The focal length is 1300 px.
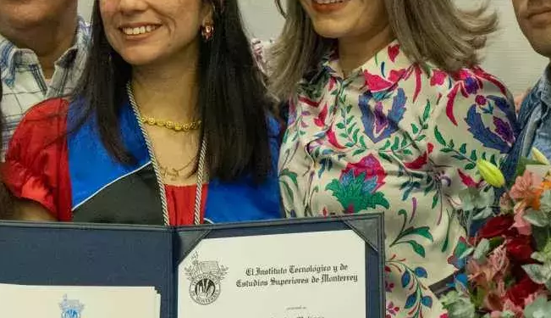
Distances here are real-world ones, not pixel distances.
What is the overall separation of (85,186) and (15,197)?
0.53 feet

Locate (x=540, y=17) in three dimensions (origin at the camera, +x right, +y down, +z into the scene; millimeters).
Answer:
(574, -306, 2792)

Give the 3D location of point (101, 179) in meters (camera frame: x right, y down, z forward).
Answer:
(-0.35, 0.04, 2.64)

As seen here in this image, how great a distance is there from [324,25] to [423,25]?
203 millimetres

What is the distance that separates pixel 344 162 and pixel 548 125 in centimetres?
48

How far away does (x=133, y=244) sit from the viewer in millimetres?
2314

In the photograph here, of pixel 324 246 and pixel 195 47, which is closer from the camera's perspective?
pixel 324 246

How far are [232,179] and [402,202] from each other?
401 millimetres

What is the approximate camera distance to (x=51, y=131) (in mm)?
2727

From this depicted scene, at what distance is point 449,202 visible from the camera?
2.57 m

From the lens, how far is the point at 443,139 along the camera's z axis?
256cm

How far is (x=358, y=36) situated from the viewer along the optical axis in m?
2.70

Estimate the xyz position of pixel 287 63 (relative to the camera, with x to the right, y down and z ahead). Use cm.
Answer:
(3, -21, 281)

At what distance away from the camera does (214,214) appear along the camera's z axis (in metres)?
2.68

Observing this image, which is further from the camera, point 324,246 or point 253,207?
point 253,207

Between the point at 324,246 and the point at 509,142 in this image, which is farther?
the point at 509,142

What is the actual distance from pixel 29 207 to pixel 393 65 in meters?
0.81

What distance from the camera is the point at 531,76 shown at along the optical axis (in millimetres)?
3396

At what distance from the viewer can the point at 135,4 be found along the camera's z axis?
2701 mm

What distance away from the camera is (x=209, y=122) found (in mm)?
2788

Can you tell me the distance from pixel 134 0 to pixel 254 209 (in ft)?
1.65
